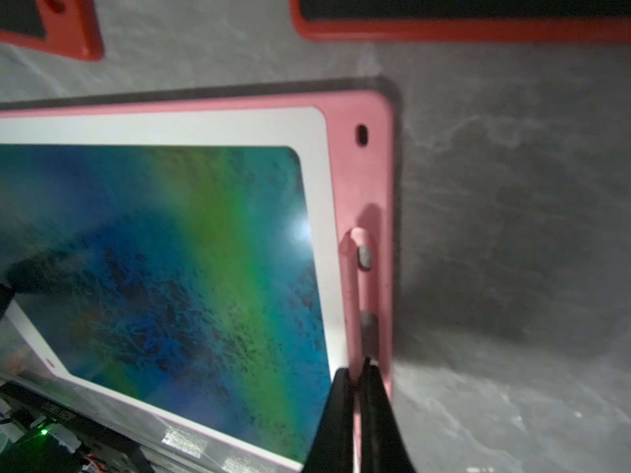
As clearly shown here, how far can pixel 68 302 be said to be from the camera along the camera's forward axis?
0.548 ft

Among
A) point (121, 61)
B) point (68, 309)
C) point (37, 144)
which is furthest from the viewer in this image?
point (68, 309)

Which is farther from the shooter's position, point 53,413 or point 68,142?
point 53,413

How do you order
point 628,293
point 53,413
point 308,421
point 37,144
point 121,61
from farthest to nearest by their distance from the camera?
point 53,413
point 308,421
point 37,144
point 121,61
point 628,293

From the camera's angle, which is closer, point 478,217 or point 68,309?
point 478,217

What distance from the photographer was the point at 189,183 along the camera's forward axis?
0.298 feet

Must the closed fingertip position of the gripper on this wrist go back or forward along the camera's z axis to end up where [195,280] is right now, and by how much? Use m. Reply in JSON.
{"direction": "forward", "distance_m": 0.019}

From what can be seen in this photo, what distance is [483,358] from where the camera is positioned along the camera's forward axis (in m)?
0.083

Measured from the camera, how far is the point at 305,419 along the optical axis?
13.4 centimetres

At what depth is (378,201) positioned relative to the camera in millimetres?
70

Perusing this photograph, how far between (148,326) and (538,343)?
16.9cm

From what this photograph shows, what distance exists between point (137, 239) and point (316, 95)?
9.3 cm

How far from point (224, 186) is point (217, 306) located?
0.054m

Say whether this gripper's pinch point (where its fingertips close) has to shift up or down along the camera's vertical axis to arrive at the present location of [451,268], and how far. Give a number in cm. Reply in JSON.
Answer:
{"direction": "up", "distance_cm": 4.1}

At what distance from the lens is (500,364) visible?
0.268 ft

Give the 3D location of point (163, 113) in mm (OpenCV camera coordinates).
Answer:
(-44, -34, 82)

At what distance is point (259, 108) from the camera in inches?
2.78

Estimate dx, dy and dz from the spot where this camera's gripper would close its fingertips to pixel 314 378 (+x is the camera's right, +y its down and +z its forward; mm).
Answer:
(-10, 8, 21)

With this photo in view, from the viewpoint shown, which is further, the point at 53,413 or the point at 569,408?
the point at 53,413

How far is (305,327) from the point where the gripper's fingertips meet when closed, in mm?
23

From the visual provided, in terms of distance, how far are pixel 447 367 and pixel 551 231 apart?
55 millimetres

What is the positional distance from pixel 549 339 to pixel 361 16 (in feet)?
0.307

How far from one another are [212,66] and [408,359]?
107mm

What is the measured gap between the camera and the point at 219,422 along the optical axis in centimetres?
17.2

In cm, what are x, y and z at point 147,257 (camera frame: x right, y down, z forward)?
(-6.9, 0.8, 11.8)

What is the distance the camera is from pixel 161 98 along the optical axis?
0.278 feet

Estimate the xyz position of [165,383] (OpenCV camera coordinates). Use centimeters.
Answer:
(-9.1, 8.4, 17.3)
